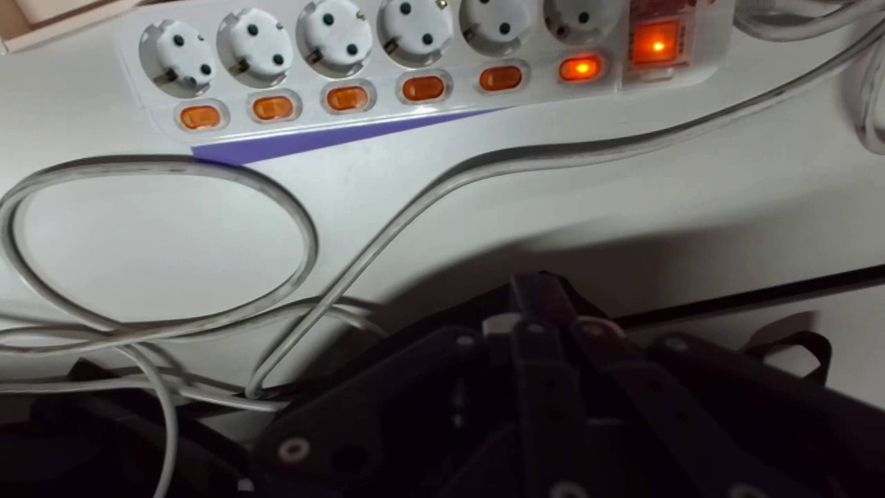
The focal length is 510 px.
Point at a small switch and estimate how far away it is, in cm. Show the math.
Position in the image: (581, 68)
Edge pixels: (559, 71), (602, 66)
Span in the image = √((602 − 559)² + (71 − 66)²) = 43 px
Actual span ≈ 2.2 cm
Depth = focal length × actual span ÷ span in the image = 510 × 2.2 ÷ 43 = 26.1 cm
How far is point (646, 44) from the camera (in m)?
0.260
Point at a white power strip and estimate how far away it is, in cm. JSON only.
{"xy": [385, 90], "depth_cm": 26.9}
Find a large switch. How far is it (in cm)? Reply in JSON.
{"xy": [655, 45], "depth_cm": 26.0}
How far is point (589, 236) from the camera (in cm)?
35.0
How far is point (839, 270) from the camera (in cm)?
36.6
